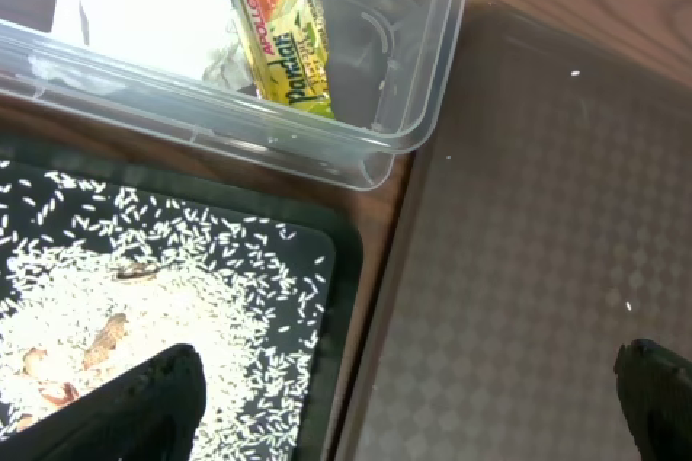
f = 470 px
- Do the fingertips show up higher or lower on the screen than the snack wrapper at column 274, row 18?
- Lower.
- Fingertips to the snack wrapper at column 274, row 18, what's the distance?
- Around 0.235 metres.
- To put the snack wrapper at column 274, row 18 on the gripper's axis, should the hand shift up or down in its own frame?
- Up.
